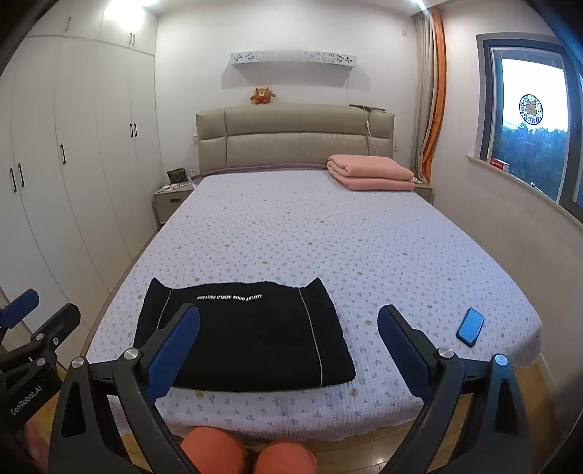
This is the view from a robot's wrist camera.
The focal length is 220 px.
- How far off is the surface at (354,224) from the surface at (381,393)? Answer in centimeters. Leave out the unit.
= 80.8
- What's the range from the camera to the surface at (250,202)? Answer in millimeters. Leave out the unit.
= 1312
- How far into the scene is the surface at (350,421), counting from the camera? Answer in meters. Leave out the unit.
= 0.358
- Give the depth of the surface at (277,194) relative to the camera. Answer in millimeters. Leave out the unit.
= 1423
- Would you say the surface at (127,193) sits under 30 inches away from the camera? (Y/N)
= N
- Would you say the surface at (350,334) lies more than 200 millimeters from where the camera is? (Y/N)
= Y
